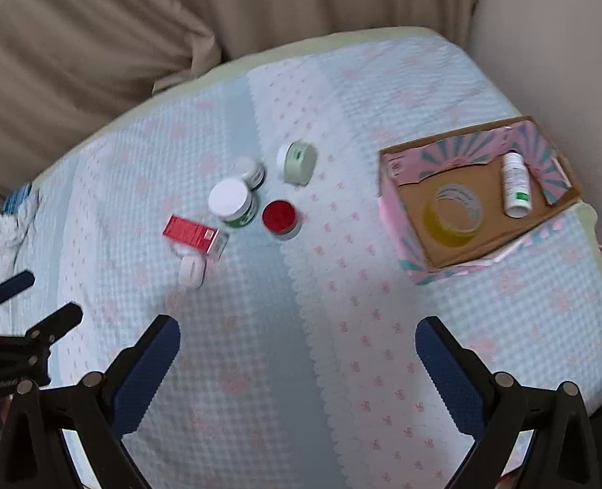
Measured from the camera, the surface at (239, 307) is 42 centimeters away.
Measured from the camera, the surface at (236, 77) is 62 centimeters away.
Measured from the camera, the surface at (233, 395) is 36 centimeters away.
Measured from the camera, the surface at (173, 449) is 33 centimeters away.
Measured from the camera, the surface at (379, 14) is 67 centimeters away.
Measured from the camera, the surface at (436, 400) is 31 centimeters away.
